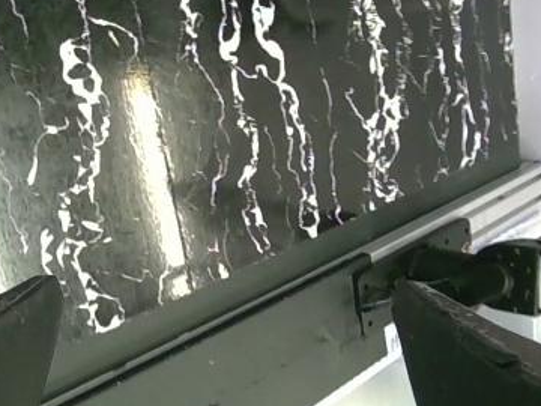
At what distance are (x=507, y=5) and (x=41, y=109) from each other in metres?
0.592

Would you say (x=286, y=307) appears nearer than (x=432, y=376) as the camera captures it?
No

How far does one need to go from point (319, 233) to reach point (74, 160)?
0.818ft

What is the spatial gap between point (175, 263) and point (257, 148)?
4.74 inches

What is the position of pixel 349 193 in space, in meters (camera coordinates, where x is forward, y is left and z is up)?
(0.576, -0.076, 0.009)

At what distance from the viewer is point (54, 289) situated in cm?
14.1

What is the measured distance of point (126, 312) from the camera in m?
0.428

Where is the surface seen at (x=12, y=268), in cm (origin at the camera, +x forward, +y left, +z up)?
(37.0, 16.8, -4.3)

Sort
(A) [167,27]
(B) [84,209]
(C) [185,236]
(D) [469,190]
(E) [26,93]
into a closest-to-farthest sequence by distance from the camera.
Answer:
(E) [26,93] < (B) [84,209] < (A) [167,27] < (C) [185,236] < (D) [469,190]

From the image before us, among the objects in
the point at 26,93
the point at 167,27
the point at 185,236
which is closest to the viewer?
the point at 26,93

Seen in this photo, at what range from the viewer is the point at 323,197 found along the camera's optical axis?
0.553 m

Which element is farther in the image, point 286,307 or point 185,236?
point 286,307

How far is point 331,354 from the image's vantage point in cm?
57.7

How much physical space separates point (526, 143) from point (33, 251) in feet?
2.329

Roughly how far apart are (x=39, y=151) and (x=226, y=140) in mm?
152

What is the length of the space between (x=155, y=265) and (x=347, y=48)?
0.274 meters

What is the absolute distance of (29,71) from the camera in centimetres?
36.5

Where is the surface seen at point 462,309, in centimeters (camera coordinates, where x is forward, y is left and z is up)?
(11.9, -3.8, -2.1)

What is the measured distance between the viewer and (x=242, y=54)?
0.476m

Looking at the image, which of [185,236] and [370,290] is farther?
[370,290]

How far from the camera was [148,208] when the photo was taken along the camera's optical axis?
1.418 feet

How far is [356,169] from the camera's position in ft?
1.900

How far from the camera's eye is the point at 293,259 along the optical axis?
0.540 meters
